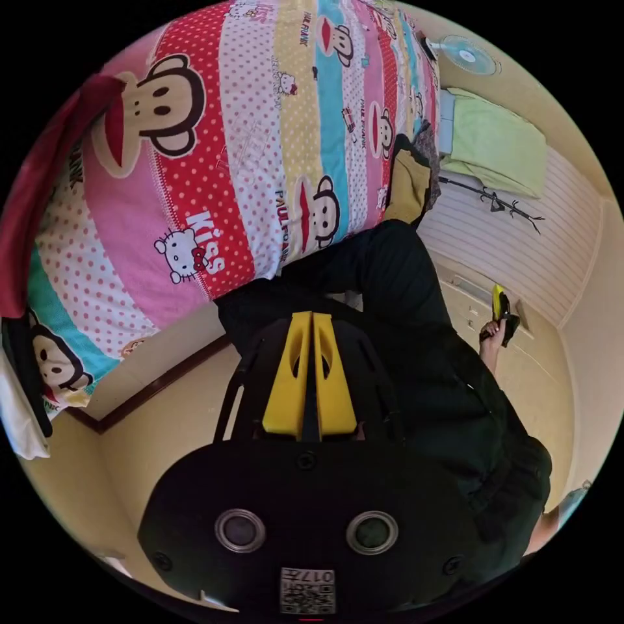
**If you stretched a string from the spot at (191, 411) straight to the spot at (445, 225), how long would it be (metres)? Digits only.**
2.769

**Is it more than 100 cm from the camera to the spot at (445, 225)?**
yes

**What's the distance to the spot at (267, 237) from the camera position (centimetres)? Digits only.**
28.4

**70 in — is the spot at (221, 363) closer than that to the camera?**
yes

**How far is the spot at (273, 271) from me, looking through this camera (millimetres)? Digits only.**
350

